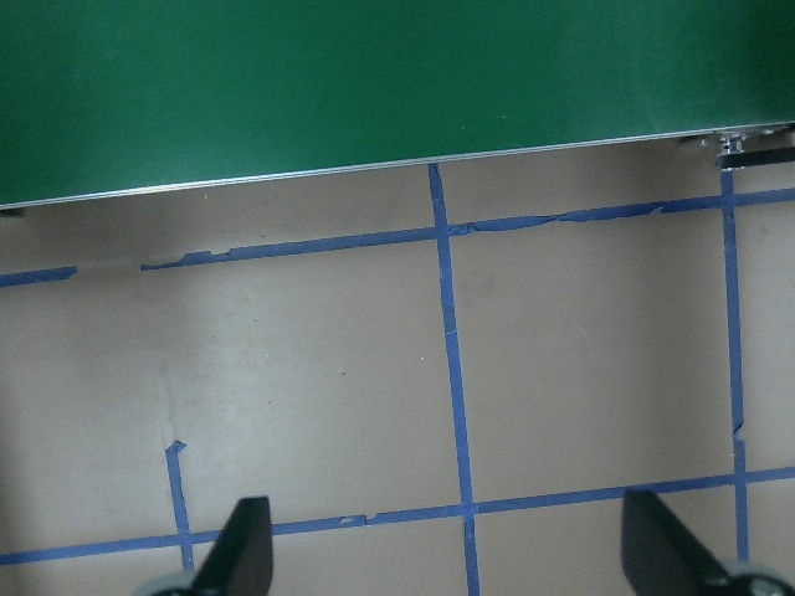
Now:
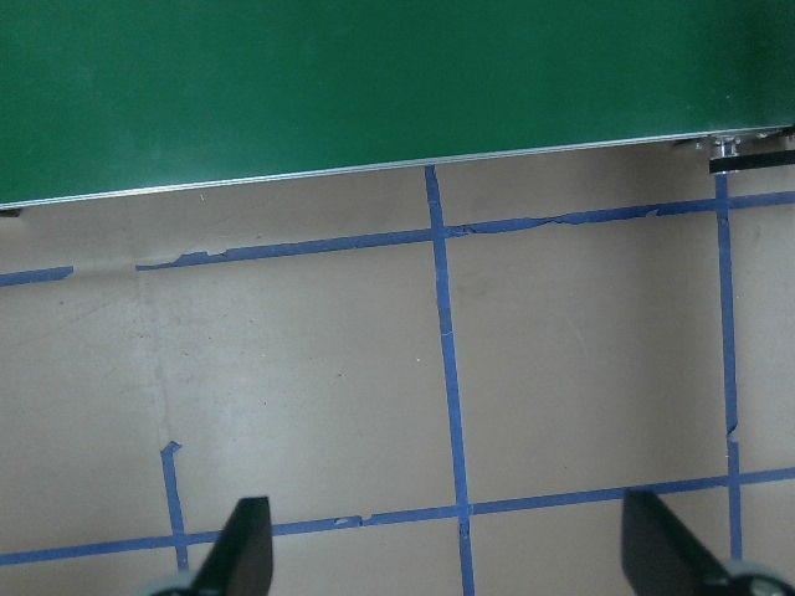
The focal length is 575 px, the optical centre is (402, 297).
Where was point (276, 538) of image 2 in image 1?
[278, 537]
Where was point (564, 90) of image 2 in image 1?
[568, 86]
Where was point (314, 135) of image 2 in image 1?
[318, 134]
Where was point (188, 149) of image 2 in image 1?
[191, 148]
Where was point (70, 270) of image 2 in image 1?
[73, 270]
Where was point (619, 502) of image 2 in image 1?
[620, 500]
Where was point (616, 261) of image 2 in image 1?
[621, 259]
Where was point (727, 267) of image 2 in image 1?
[733, 264]
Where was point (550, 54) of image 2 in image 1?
[554, 50]
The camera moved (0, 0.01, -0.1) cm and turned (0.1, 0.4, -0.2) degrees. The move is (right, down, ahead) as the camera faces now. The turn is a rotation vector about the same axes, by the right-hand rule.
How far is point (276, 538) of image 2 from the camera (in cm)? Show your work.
In image 1: (278, 537)
Lens distortion: small
Without the rotation = (278, 537) rotated by (-0.1, -0.4, 0.2) degrees = (273, 538)
Parallax in x = 273 - 276 = -3 px, too small to triangulate
Depth ≈ 49.8 cm
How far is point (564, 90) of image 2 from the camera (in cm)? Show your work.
In image 1: (568, 86)
Lens distortion: small
Without the rotation = (568, 86) rotated by (-0.1, -0.4, 0.2) degrees = (564, 88)
Parallax in y = 88 - 90 = -2 px, too small to triangulate
Depth ≈ 38.9 cm
